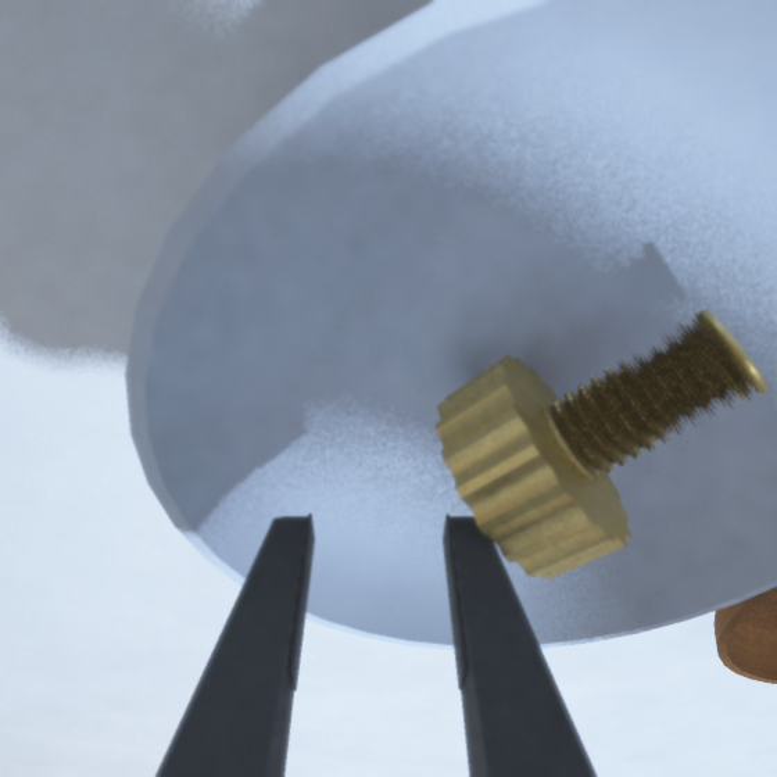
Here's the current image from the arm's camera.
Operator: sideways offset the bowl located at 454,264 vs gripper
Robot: right: 1.7 centimetres
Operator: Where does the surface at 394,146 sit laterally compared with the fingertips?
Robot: right: 0.3 centimetres
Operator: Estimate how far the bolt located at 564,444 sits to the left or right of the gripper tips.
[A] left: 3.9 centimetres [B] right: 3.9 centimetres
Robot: B
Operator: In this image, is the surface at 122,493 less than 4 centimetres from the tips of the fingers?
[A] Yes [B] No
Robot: B
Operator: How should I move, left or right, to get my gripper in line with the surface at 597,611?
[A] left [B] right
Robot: B
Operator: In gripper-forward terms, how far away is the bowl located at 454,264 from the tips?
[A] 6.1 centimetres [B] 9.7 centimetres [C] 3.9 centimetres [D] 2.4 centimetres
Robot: C
